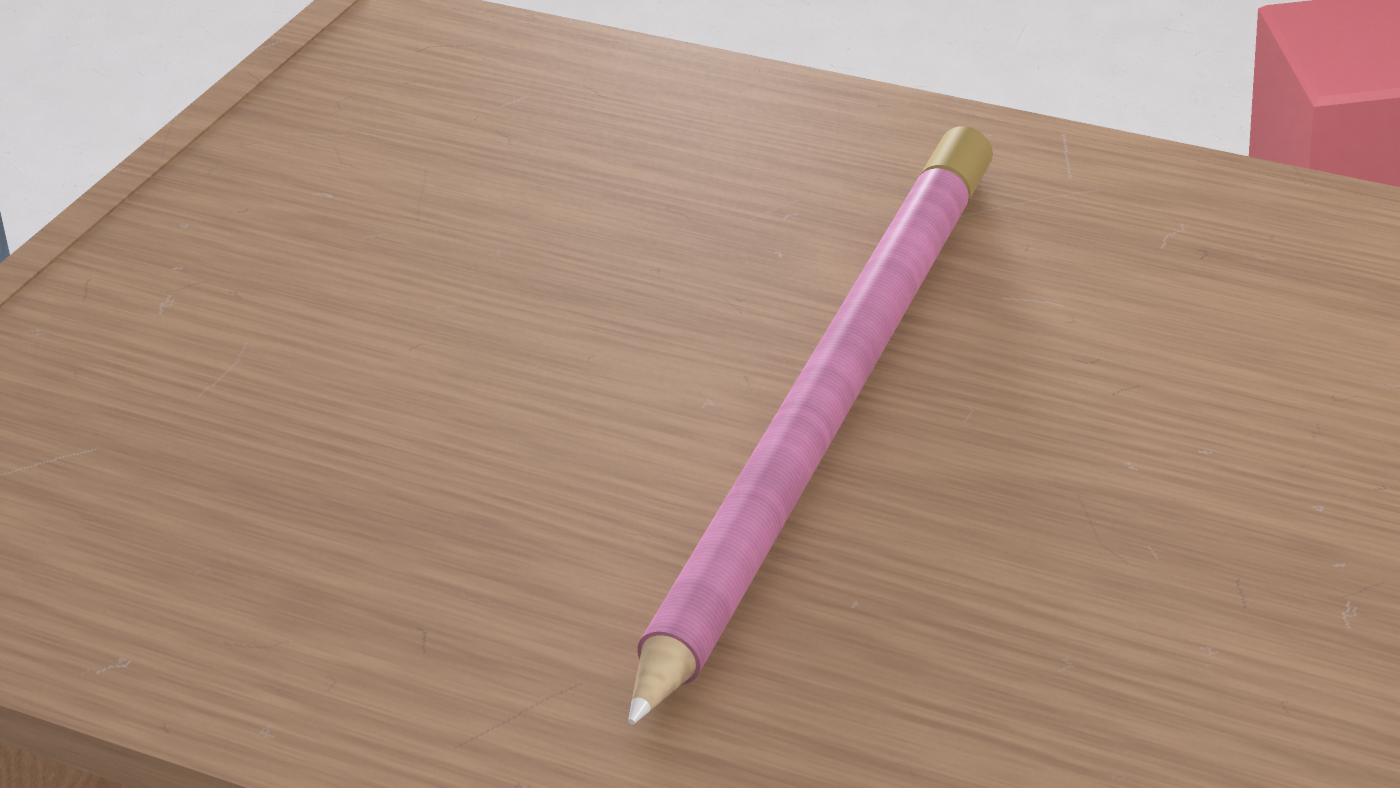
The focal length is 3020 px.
Quick one: depth of the spot at (x=248, y=44)?
[a] 3381 millimetres
[b] 2406 millimetres
[c] 1219 millimetres
[d] 1713 millimetres
a
Of the spot at (x=946, y=234) and the spot at (x=717, y=683), which lies nearer to the camera?
[a] the spot at (x=946, y=234)
[b] the spot at (x=717, y=683)
b
I need the actual distance from the spot at (x=946, y=234) to the spot at (x=248, y=44), not the on-screen one.
[a] 3034 millimetres
[b] 1917 millimetres
a
I'd like the distance from the camera to the spot at (x=1083, y=245).
[a] 422 millimetres
[b] 214 millimetres
[c] 108 millimetres
a
Of the pen at (x=805, y=424) and the spot at (x=1064, y=112), which one is farther from the camera?
[a] the pen at (x=805, y=424)
[b] the spot at (x=1064, y=112)
b
Is the spot at (x=830, y=706) in excess of 100 millimetres from the lens?
[a] No
[b] Yes
b
What's the range from the camera to the spot at (x=760, y=13)?
[a] 2411 millimetres
[b] 1230 millimetres
[c] 1722 millimetres
[d] 3376 millimetres
d
